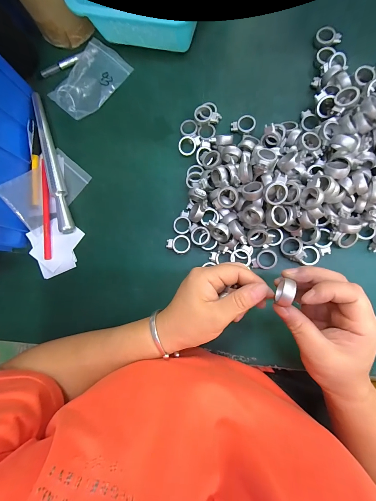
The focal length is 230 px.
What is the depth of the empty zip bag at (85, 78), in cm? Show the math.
Opposite edges: (115, 51), (65, 111)
Real size ≈ 12.6 cm
Apparent size = √((115 − 65)² + (111 − 51)²) = 78 px
Distance from the camera = focal length × real size ÷ apparent size = 230 × 12.6 ÷ 78 = 37.2 cm
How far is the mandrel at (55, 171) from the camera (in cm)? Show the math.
Opposite edges: (35, 92), (68, 234)
Real size ≈ 22.4 cm
Apparent size = √((68 − 35)² + (234 − 92)²) = 146 px
Distance from the camera = focal length × real size ÷ apparent size = 230 × 22.4 ÷ 146 = 35.3 cm
